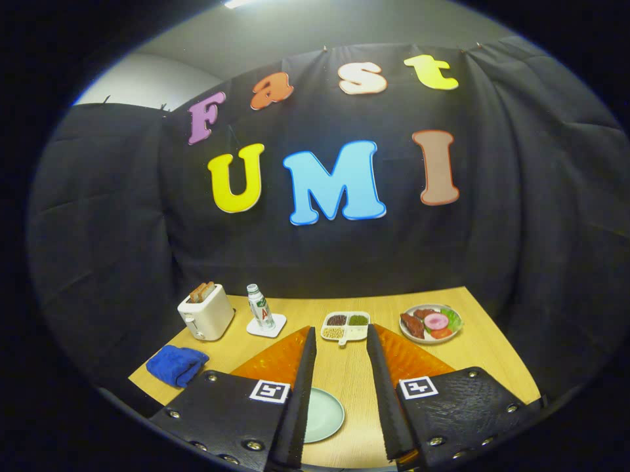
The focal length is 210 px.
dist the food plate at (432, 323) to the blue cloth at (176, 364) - 31.1 inches
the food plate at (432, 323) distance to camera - 21.1 inches
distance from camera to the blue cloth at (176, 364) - 16.1 inches
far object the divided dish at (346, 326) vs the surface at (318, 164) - The surface at (318, 164)
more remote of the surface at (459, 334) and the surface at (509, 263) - The surface at (509, 263)
